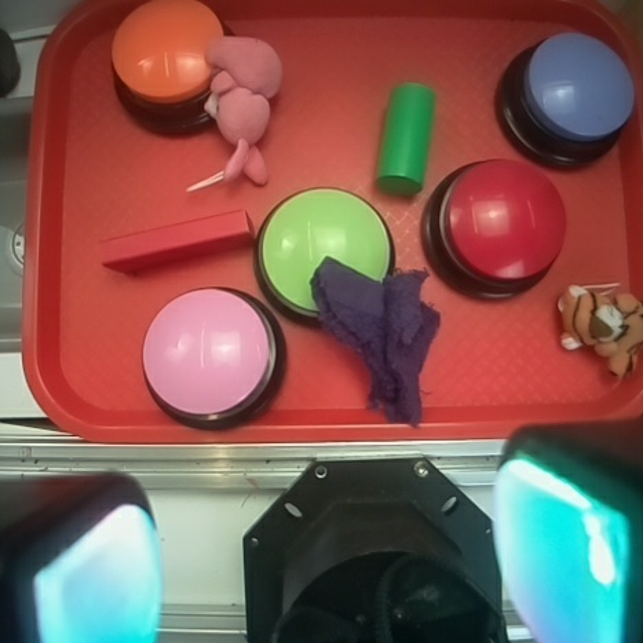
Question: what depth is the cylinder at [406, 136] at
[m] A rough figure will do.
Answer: 0.27

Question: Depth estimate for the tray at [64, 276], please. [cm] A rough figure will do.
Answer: 29

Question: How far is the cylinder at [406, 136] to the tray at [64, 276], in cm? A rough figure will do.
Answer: 24

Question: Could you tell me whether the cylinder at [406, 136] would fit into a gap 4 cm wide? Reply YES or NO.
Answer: YES.

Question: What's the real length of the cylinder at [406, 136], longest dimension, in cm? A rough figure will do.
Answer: 7

